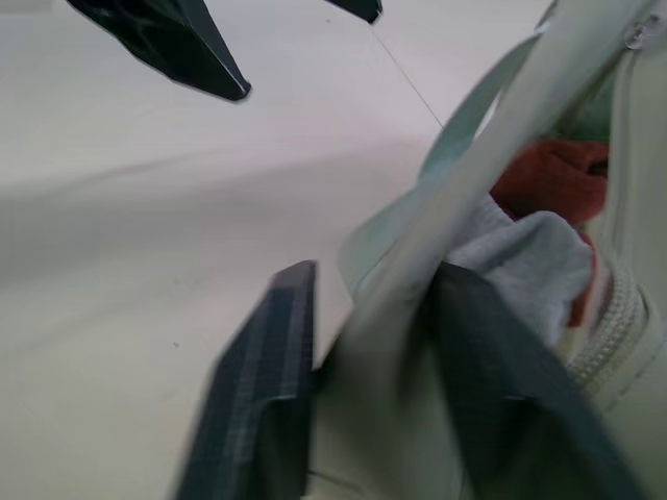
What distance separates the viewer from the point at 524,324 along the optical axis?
68 mm

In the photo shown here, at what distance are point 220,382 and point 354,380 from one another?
2.8cm

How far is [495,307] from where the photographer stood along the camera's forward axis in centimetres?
7.1

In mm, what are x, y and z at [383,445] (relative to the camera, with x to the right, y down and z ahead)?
(11, 40, 83)

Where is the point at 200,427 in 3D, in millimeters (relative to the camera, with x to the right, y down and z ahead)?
(-18, 25, 58)

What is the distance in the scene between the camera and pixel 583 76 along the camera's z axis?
7.9 centimetres

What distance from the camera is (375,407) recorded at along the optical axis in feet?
0.266

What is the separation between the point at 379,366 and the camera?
0.079 meters

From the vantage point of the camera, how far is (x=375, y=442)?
0.083 metres

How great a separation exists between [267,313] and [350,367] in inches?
0.78

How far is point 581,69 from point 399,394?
0.238ft

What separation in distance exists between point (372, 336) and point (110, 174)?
256 mm

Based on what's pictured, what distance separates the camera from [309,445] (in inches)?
2.56

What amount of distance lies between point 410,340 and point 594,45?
67 mm

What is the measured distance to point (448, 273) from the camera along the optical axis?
8.0 cm

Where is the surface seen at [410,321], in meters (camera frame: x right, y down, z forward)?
(0.016, 0.014, 0.079)

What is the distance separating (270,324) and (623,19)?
88mm

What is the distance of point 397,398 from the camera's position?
82mm
